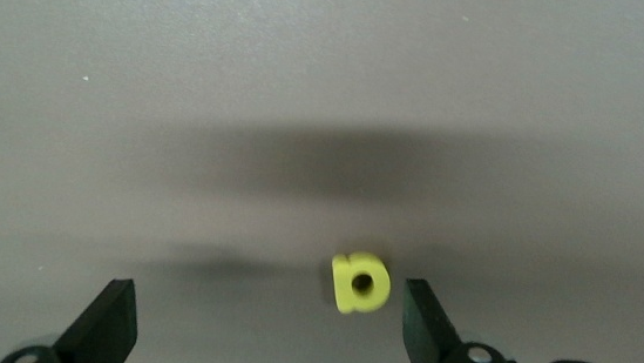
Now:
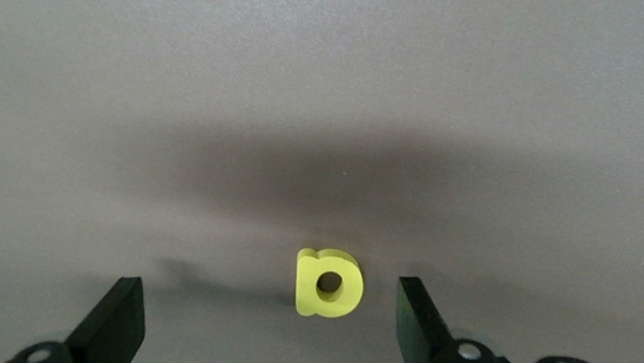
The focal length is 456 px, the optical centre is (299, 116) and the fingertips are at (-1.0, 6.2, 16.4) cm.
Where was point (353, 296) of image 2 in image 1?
[383, 292]
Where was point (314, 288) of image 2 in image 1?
[350, 288]
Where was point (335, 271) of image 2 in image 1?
[366, 273]
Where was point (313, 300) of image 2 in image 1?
[351, 298]
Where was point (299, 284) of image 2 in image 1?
[337, 287]
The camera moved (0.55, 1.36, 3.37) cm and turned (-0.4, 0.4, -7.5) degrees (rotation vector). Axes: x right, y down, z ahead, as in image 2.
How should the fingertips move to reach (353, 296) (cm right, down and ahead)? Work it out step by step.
In image 1: (383, 292)
Lens distortion: small
Corrected for the turn = (383, 292) rotated by (0.4, -0.4, 7.5) degrees = (356, 297)
Disparity in x = 356 - 353 = 3 px, too small to triangulate
Depth ≈ 16.8 cm
Right of the camera = (x - centre x) · depth / focal length = (353 - 299) · 16.8 / 456 = 2.0 cm
Down from the camera = (y - centre y) · depth / focal length = (296 - 116) · 16.8 / 456 = 6.6 cm
From the fingertips = (right, down, depth) - fingertips = (2.0, 6.6, 16.8) - (-1.0, 6.2, 16.4) = (3.0, 0.4, 0.4) cm
Is that point where the fingertips would close? maybe
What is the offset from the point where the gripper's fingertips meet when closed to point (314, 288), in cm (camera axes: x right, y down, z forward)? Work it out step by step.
In image 1: (350, 288)
Lens distortion: small
Corrected for the turn = (350, 288) rotated by (0.4, -0.4, 7.5) degrees = (324, 289)
Disparity in x = 324 - 314 = 10 px
Pixels from centre = 324 - 299 = 25 px
Depth = (focal length · move right - pixels from centre · move ahead) / disparity = (456 · 0.55 - 25 · 3.37) / 10 = (250.8 - 84.25) / 10 = 166.55 / 10 = 16.7 cm
Right of the camera = (x - centre x) · depth / focal length = (314 - 299) · 16.7 / 456 = 0.5 cm
Down from the camera = (y - centre y) · depth / focal length = (288 - 116) · 16.7 / 456 = 6.3 cm
From the fingertips = (right, down, depth) - fingertips = (0.5, 6.3, 16.7) - (-1.0, 6.2, 16.4) = (1.5, 0.1, 0.3) cm
Is that point where the fingertips would close? yes
